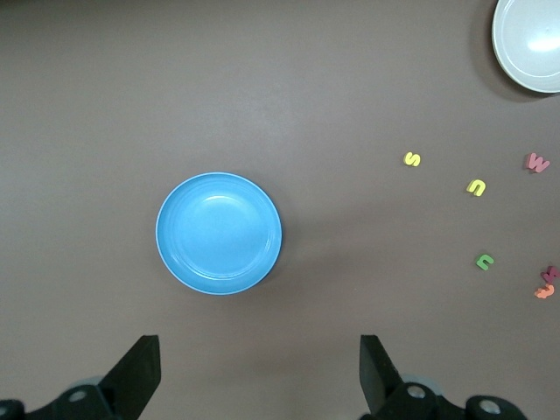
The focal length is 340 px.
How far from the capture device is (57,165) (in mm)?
537

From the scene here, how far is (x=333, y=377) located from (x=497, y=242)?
0.367 meters

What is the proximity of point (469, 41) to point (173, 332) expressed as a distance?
67.7 centimetres

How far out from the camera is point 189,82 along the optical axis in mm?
524

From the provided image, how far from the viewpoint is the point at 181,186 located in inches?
20.68

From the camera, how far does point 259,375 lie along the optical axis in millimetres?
596

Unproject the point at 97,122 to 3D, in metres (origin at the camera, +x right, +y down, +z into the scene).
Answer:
(-0.291, -0.144, 0.529)

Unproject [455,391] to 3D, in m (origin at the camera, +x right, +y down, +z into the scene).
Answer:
(0.313, 0.323, 0.610)

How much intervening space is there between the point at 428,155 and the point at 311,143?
192 mm

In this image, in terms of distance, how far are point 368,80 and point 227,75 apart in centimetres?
22.2

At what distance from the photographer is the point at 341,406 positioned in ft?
1.994

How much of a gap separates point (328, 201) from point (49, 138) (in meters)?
0.455

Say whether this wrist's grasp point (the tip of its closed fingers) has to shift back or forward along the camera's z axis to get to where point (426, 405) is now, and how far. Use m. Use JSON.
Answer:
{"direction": "back", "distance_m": 0.067}

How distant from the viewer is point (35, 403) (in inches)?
23.31

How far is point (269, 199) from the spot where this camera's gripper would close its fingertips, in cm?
37.3

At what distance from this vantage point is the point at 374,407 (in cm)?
12.5

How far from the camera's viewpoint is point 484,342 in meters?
0.598

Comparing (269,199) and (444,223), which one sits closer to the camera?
(269,199)

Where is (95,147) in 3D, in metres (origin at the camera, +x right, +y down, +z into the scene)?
(-0.297, -0.105, 0.534)

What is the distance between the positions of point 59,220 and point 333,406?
22.49 inches

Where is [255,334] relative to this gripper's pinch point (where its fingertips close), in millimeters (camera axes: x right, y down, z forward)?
(-36, 147, 421)

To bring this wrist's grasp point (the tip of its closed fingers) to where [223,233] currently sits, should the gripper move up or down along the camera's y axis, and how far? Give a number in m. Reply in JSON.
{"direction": "up", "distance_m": 0.031}

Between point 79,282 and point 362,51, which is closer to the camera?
point 362,51

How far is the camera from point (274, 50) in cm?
52.1
